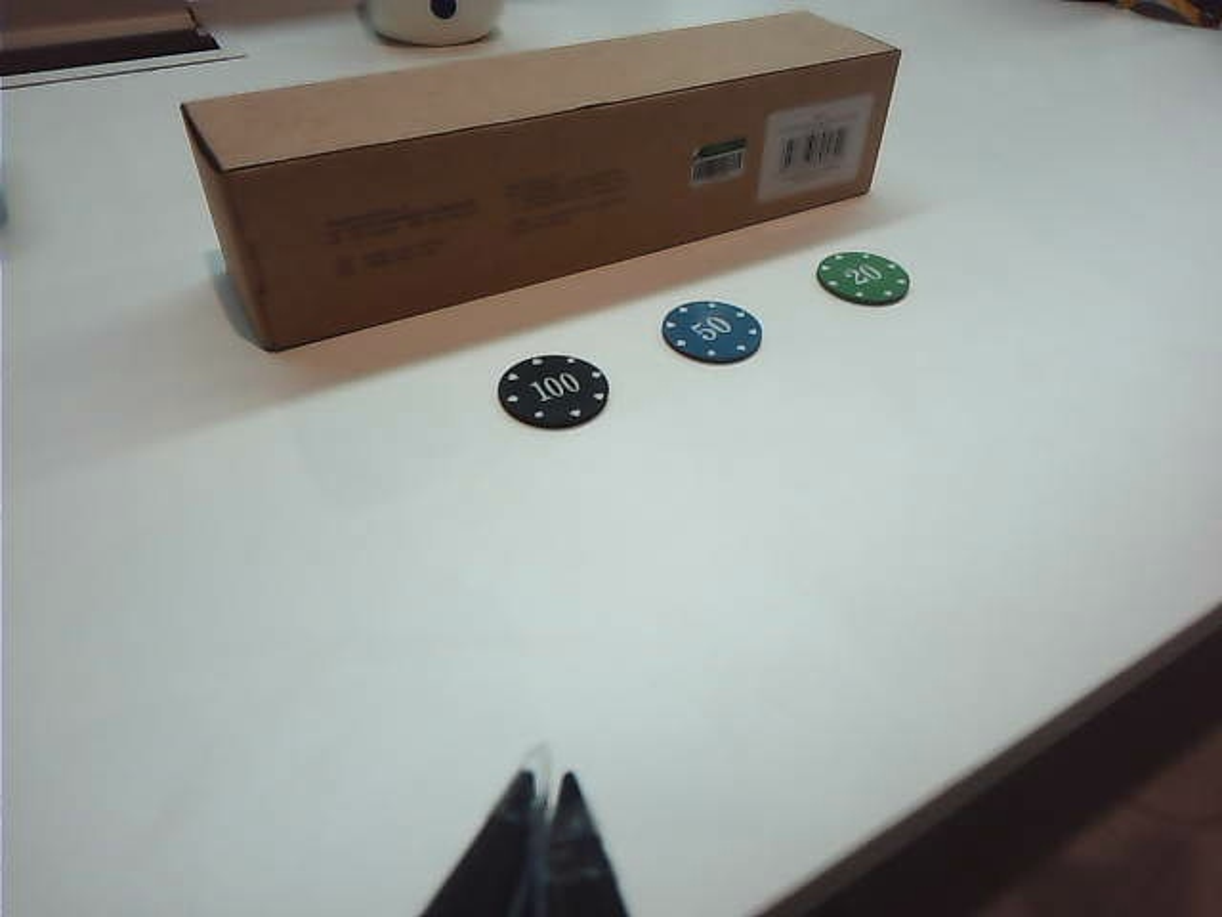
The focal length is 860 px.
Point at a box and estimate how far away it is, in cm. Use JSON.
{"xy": [375, 199], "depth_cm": 29.8}
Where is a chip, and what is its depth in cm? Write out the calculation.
Position in the image: (554, 392)
Opposite edges: (499, 391), (608, 391)
Apparent span = 608 - 499 = 109 px
Physical span: about 3.8 cm
Depth = focal length * physical span / apparent span = 860 * 3.8 / 109 = 30.0 cm
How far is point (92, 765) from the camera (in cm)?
19.7
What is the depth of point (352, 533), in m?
0.251
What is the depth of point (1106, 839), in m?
0.935
